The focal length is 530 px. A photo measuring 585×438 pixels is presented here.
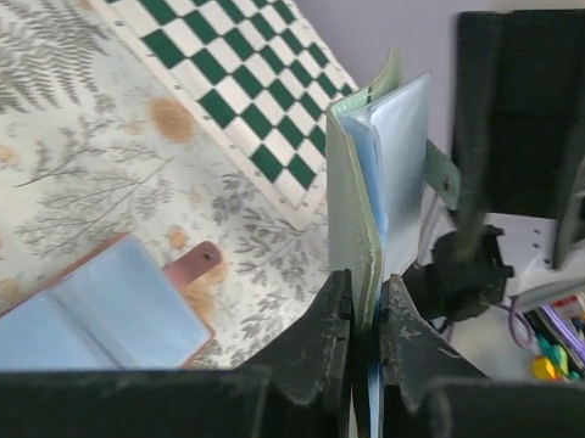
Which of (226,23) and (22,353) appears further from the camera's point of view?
(226,23)

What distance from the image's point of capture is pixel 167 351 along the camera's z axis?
0.375 m

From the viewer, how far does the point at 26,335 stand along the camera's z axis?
1.070 ft

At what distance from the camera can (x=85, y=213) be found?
397 mm

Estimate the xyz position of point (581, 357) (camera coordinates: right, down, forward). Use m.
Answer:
(0.557, 0.268, 0.938)

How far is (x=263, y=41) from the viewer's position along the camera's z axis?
662 millimetres

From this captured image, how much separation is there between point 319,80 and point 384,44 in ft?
0.457

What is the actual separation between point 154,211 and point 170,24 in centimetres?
21.9

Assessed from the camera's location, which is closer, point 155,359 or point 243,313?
point 155,359

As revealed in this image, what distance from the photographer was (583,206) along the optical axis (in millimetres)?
230

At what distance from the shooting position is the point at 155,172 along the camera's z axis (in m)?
0.457

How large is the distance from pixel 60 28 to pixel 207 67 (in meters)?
0.150

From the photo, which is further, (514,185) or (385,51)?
(385,51)

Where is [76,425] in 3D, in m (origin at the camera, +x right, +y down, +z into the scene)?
(-0.013, 0.013, 0.034)

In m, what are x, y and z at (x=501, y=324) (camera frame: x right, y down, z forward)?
(0.344, 0.174, 0.823)

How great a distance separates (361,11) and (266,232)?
42.9 centimetres

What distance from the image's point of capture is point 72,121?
1.384ft

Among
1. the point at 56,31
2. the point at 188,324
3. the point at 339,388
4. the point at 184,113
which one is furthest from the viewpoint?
the point at 184,113

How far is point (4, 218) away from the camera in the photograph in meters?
0.357

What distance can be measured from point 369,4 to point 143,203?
505 mm

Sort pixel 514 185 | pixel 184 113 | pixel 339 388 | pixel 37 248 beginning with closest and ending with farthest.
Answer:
pixel 339 388
pixel 514 185
pixel 37 248
pixel 184 113

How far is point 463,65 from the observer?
237mm
